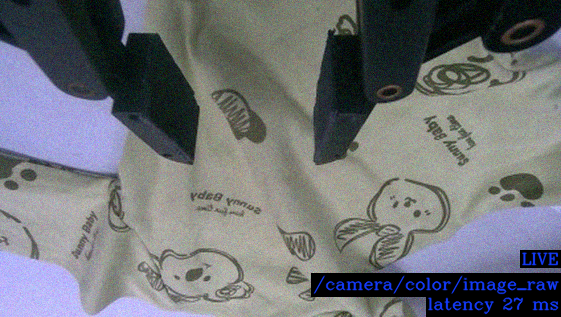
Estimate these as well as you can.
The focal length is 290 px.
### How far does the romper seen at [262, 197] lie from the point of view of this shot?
19.7 centimeters

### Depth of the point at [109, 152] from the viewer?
17.3 centimeters

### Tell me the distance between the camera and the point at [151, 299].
25.2 centimeters

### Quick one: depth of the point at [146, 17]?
12.2 centimeters

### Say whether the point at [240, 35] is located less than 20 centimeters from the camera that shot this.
yes

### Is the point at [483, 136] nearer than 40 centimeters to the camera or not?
yes

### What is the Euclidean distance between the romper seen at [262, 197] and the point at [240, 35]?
10.3 centimeters

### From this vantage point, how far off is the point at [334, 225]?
20.9 centimeters

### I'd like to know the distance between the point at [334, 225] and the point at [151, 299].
17.6 centimeters

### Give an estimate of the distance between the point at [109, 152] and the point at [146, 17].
8.9 centimeters

